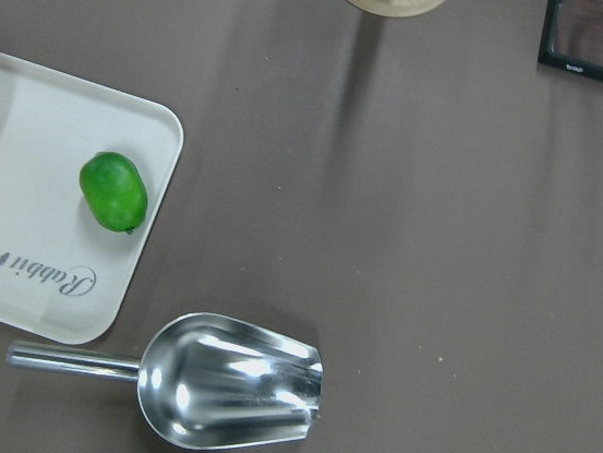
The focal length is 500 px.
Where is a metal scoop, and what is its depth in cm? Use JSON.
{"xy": [225, 382], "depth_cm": 39.6}
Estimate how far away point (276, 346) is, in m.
0.408
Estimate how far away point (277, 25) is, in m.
0.501
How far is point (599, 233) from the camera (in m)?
0.465
